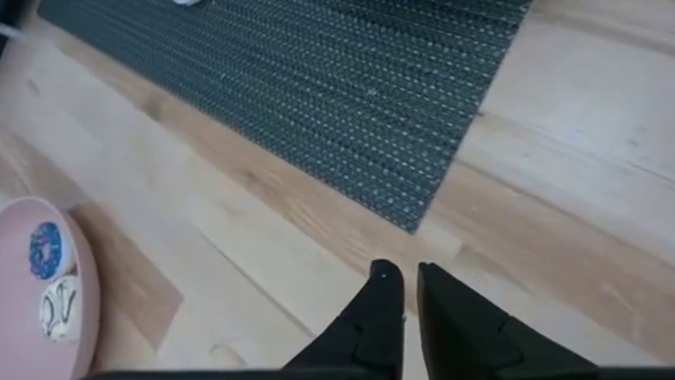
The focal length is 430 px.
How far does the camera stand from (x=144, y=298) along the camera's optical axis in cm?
30.9

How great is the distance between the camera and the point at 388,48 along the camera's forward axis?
239mm

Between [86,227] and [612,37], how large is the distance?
38.2cm

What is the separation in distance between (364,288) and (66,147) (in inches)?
15.47

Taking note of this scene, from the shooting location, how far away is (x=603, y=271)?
0.168 metres

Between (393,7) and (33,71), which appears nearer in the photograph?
(393,7)

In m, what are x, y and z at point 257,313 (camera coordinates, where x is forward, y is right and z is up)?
(0.256, -0.047, -0.074)

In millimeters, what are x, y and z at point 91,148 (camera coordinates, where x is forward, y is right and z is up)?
(372, -205, 34)

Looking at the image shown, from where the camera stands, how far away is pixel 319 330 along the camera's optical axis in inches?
9.15

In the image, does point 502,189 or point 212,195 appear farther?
point 212,195

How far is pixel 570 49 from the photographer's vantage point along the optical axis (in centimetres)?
18.9

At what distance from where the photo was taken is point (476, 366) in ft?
0.201

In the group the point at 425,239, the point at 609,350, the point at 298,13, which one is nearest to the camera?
the point at 609,350

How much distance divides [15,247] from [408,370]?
1.187ft

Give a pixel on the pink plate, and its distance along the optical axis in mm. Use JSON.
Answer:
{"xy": [25, 314], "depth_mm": 372}

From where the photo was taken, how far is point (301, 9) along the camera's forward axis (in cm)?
27.7

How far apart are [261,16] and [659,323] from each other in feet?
0.919

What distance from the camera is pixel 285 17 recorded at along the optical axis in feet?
0.927
